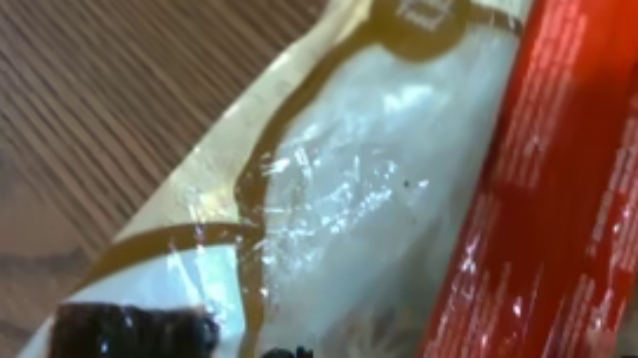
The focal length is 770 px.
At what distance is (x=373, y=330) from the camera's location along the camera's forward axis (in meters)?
0.14

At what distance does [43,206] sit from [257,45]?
0.07 meters

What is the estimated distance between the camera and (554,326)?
0.366ft

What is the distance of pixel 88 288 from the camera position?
15.9 centimetres

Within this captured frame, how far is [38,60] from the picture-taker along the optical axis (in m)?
0.20

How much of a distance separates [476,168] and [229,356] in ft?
0.20

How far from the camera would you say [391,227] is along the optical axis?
0.468ft

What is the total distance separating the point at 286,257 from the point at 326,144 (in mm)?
23

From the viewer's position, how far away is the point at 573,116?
0.12 metres

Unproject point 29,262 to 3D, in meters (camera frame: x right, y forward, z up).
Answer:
(-0.066, 0.197, -0.019)

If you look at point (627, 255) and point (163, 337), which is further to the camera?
point (163, 337)

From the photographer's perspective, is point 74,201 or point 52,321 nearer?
point 52,321

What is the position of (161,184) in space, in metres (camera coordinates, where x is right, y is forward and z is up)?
(-0.035, 0.186, -0.001)

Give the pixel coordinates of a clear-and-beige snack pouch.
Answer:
(302,184)

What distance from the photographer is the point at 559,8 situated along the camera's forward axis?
0.12 metres

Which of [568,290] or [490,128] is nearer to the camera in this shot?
[568,290]

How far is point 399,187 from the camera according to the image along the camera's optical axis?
143 millimetres

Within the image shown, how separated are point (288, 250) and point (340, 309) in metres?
0.02
